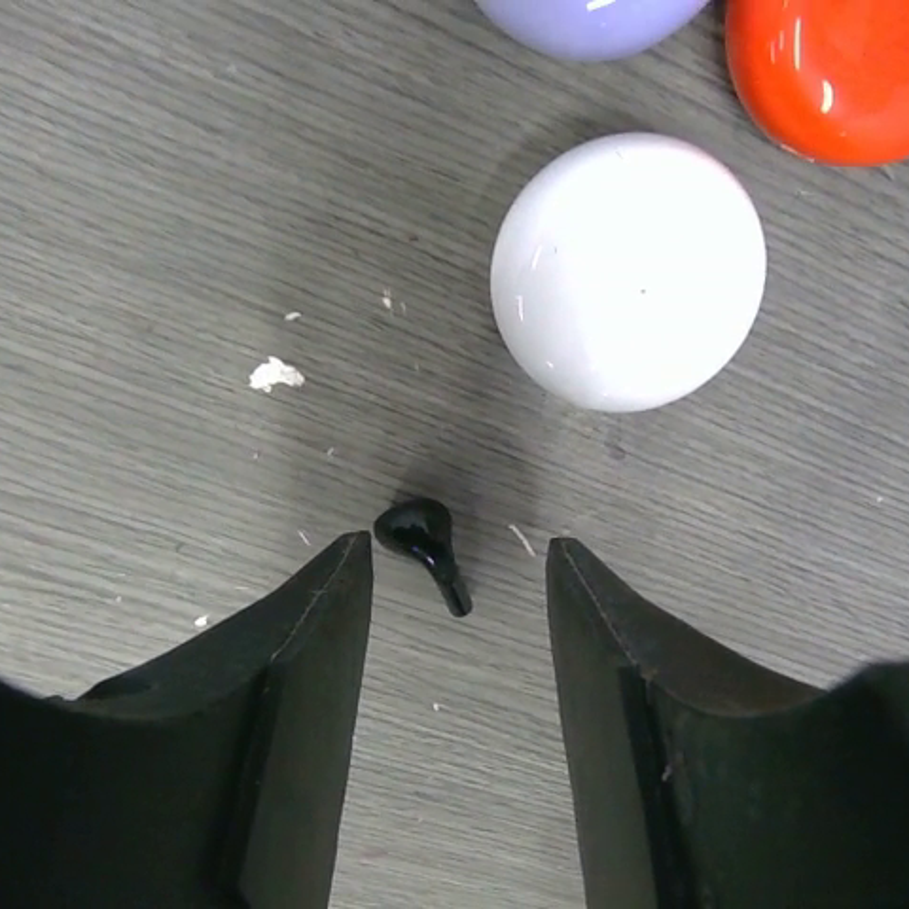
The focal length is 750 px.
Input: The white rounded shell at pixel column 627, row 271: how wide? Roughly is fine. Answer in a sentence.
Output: I'd say 48 millimetres.
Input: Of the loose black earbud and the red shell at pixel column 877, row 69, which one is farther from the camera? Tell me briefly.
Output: The loose black earbud.
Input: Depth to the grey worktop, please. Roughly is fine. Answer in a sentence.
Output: The grey worktop sits about 140 millimetres away.
